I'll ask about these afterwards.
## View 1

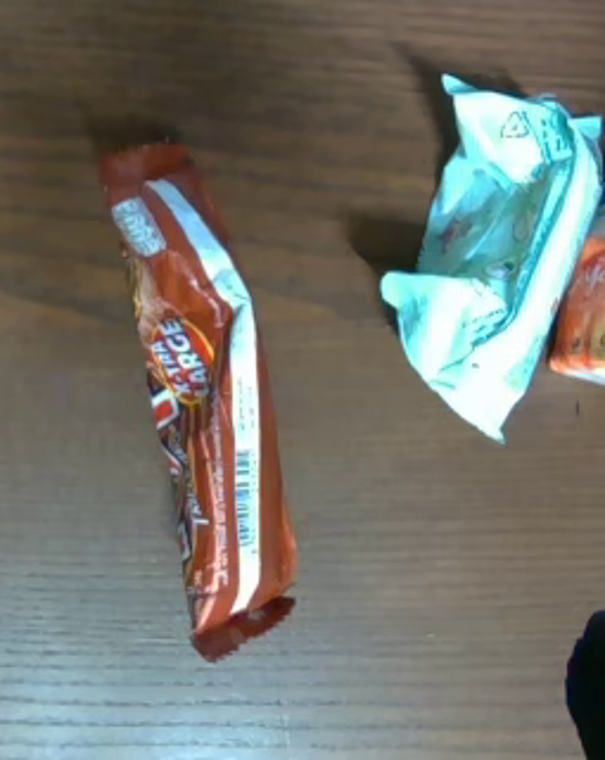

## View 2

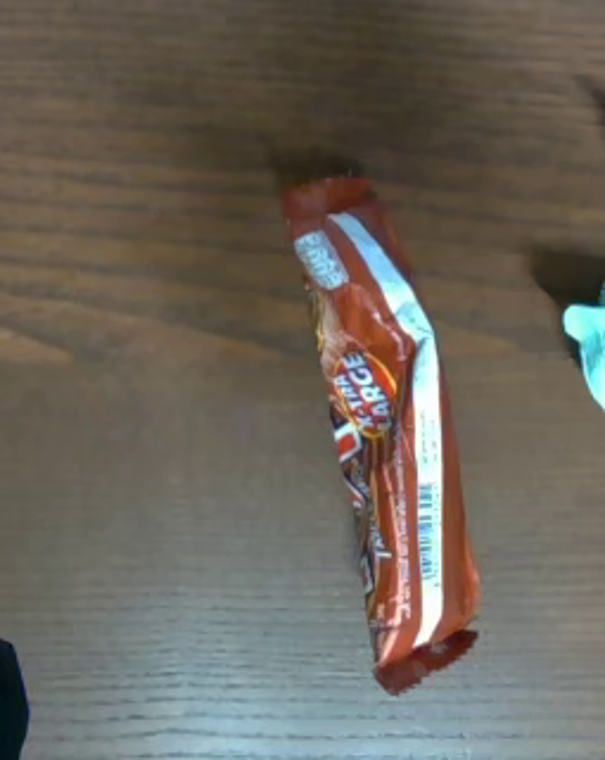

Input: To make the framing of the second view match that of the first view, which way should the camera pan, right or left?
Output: right
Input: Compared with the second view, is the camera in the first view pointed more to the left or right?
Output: right
